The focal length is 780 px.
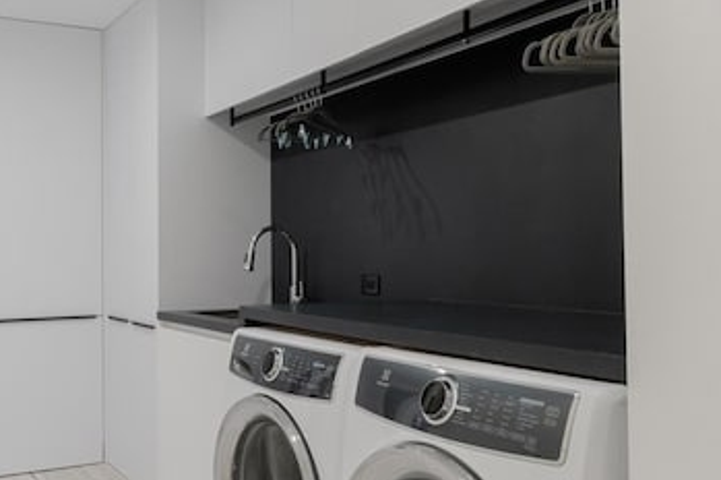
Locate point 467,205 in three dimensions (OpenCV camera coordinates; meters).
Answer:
(0.34, -0.11, 2.52)

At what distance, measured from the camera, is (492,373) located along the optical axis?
133 centimetres

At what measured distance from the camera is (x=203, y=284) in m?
3.46

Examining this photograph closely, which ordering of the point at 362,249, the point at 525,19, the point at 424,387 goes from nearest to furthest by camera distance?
the point at 424,387, the point at 525,19, the point at 362,249

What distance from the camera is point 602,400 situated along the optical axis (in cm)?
113

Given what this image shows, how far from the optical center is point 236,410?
201 cm

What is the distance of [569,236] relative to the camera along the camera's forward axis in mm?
2150

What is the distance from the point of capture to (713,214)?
34.4 inches

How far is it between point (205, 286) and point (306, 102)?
1.07 metres

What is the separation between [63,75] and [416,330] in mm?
3076

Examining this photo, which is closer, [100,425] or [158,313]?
[158,313]

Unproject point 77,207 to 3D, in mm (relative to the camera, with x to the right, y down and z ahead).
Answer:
(-1471, -166, 3966)

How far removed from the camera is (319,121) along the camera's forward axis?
315 centimetres

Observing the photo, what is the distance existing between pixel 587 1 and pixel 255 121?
6.67 feet

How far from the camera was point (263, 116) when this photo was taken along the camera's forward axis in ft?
11.0

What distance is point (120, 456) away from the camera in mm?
3790

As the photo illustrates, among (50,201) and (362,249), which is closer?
(362,249)

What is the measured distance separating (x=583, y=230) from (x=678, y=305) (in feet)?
3.99

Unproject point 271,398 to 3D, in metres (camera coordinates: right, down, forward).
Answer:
(-0.22, 0.39, 1.88)

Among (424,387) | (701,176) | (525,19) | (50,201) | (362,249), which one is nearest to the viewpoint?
(701,176)

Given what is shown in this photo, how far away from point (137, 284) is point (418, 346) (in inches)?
92.3

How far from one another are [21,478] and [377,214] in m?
2.29

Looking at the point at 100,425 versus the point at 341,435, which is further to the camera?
the point at 100,425
